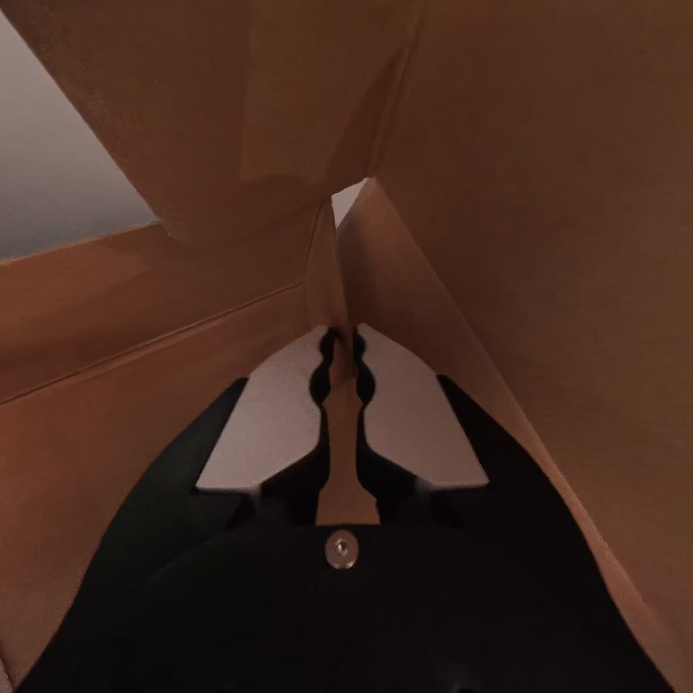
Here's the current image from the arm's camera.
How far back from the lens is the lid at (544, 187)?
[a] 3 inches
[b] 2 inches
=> [a] 3 inches
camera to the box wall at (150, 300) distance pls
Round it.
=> 6 inches.
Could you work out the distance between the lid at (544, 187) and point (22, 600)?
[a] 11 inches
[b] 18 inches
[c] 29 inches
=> [a] 11 inches
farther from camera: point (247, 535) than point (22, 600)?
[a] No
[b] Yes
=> [a] No
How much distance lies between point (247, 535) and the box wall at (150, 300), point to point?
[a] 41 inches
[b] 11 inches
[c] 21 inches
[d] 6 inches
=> [d] 6 inches
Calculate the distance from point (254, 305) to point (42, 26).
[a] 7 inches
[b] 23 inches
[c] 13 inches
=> [a] 7 inches
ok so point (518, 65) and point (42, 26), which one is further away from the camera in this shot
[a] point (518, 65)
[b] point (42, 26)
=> [a] point (518, 65)
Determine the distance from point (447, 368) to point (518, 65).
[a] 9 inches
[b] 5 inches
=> [b] 5 inches
